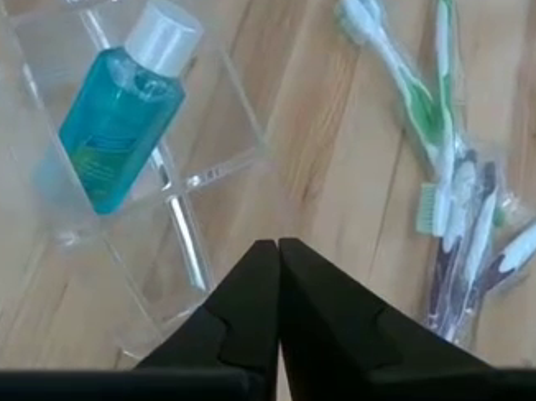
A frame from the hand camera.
Q1. Tell me the width of the white cap in the real world.
A1. 0.8 in

